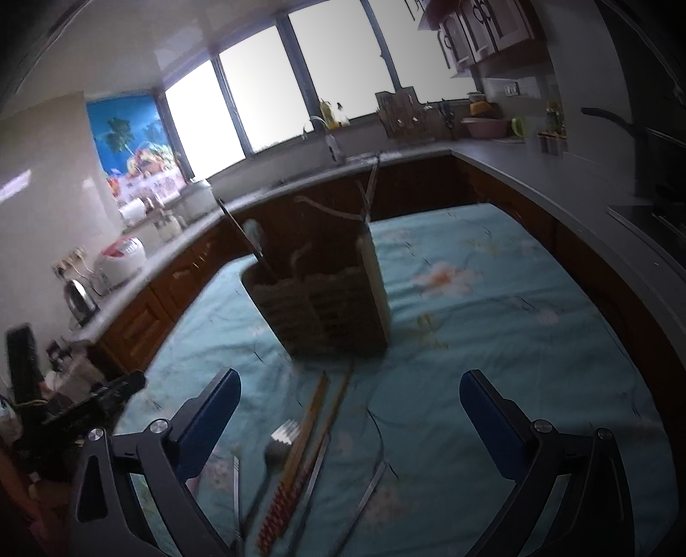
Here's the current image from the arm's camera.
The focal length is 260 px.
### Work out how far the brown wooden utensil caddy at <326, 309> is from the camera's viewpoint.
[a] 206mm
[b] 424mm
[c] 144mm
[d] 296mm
d

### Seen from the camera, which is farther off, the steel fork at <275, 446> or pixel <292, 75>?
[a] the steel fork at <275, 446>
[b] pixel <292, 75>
b

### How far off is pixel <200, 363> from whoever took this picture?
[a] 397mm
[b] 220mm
a

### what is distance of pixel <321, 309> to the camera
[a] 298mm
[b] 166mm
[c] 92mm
a

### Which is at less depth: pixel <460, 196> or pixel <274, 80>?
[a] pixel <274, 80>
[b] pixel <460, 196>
b

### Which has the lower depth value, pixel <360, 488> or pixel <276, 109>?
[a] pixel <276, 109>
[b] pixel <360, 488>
b

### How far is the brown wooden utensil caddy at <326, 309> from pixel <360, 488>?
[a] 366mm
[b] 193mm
b

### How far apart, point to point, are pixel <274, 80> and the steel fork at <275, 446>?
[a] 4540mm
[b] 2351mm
b

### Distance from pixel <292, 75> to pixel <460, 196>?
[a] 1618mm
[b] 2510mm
a

